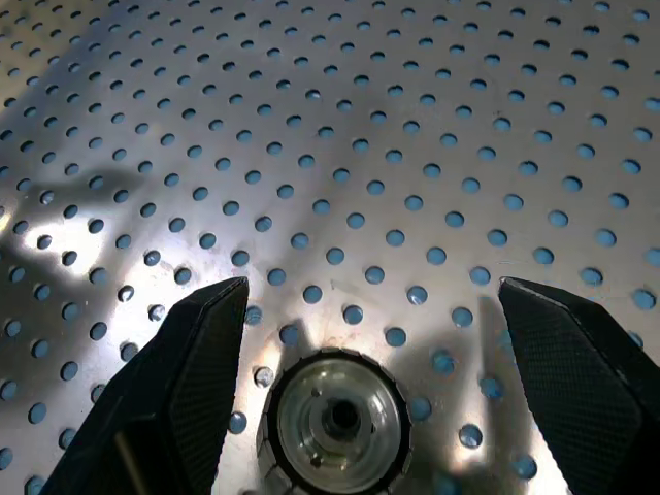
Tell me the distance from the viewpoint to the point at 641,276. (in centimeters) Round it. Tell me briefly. The distance from the camera to the point at 641,276 is 13 centimeters.
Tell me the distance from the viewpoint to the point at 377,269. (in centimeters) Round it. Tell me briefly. The distance from the camera to the point at 377,269 is 14 centimeters.
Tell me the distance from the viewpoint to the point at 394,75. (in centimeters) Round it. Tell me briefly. The distance from the camera to the point at 394,75 is 17 centimeters.
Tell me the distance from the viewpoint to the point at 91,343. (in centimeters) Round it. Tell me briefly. The distance from the camera to the point at 91,343 is 14 centimeters.
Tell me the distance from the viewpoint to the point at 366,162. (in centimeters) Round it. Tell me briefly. The distance from the camera to the point at 366,162 is 15 centimeters.
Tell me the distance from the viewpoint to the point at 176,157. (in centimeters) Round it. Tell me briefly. The distance from the camera to the point at 176,157 is 17 centimeters.
